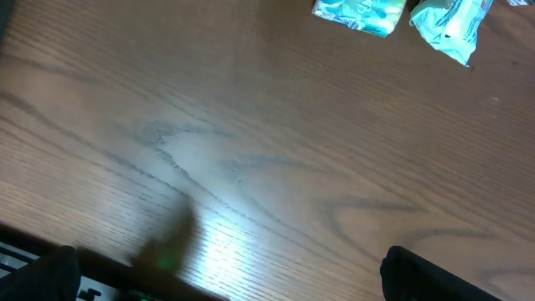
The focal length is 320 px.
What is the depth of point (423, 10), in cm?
26.3
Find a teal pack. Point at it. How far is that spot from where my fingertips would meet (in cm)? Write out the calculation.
Where the fingertips would meet: pixel (223, 265), depth ≈ 9.5 cm
Teal pack: pixel (365, 1), depth ≈ 26.6 cm
Forward = object depth − fingertip depth = 26.6 − 9.5 = 17.1 cm
Right of the fingertips ≈ 12.0 cm
Down from the fingertips ≈ -16.4 cm
Total distance = √(forward² + right² + down²) = √(17.1² + 12.0² + (-16.4)²) = 26.6 cm
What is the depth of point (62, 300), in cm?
8.9
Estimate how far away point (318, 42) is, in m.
0.31
